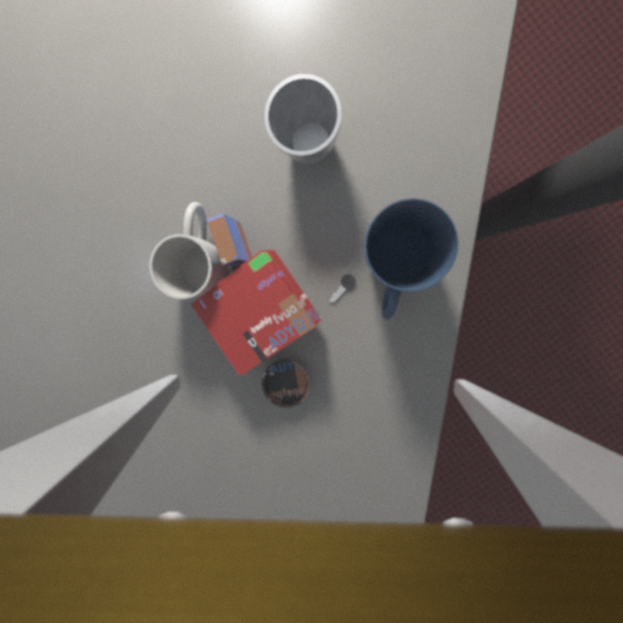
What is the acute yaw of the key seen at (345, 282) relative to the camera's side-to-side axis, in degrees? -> 57 degrees
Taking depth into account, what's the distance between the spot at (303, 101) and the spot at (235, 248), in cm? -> 18 cm
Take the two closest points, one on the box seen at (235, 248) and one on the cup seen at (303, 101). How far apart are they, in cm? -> 9 cm
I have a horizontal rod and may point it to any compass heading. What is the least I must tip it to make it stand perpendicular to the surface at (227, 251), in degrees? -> 90 degrees
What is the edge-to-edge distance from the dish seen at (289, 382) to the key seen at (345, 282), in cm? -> 9 cm
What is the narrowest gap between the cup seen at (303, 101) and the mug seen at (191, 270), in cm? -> 11 cm
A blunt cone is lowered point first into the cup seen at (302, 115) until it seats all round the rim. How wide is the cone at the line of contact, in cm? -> 7 cm
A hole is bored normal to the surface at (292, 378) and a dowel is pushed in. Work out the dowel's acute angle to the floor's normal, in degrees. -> 0 degrees
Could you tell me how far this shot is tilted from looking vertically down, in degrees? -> 8 degrees
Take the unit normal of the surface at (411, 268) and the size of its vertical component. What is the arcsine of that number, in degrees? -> 89 degrees
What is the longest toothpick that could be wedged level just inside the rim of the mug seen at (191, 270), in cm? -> 7 cm
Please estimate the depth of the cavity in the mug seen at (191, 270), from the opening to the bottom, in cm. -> 7 cm
